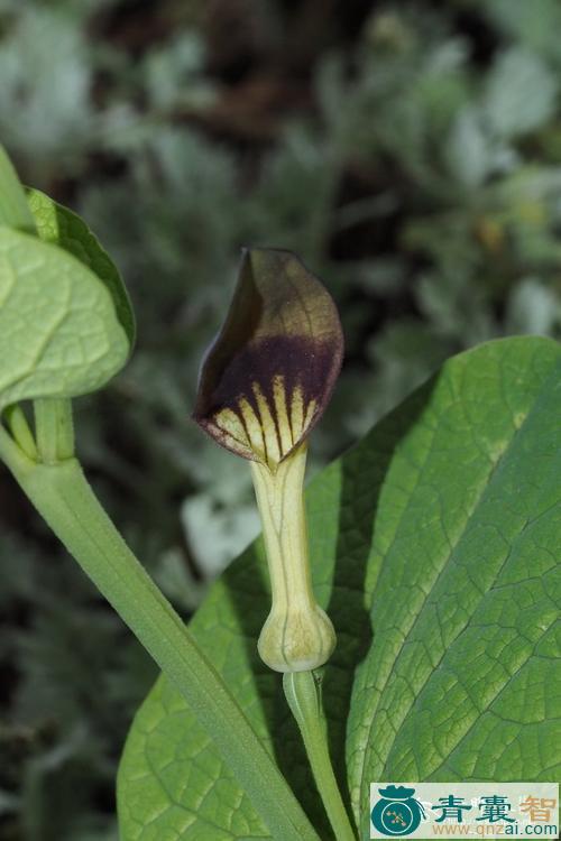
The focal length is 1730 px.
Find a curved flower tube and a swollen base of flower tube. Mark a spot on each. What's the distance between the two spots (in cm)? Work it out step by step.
Curved flower tube: at (277, 427), depth ≈ 16.9 cm
Swollen base of flower tube: at (296, 639), depth ≈ 17.2 cm
Offset across the image ≈ 2.1 cm
Depth offset = 17.2 - 16.9 = 0.3 cm
Straight-line distance = √(offset across the image² + depth offset²) = √(2.1² + 0.3²) = 2.1 cm
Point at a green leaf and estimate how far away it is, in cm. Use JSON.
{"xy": [82, 250], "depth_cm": 17.7}
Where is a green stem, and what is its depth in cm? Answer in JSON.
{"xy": [54, 430], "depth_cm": 16.4}
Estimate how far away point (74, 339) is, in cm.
15.6
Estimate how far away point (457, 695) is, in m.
0.18
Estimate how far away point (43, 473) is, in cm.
16.3
